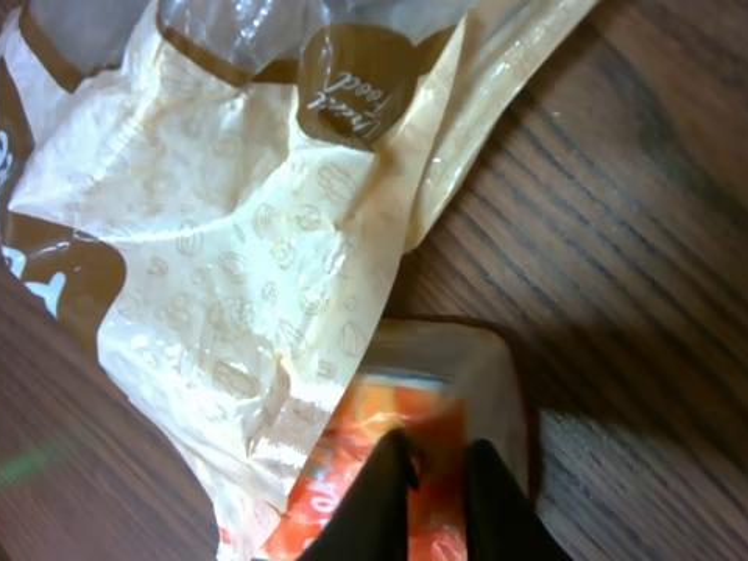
required lateral move for the packet at x=234, y=142: left
vertical error from the tool axis to the packet at x=234, y=142, wrist view: up by 2 in
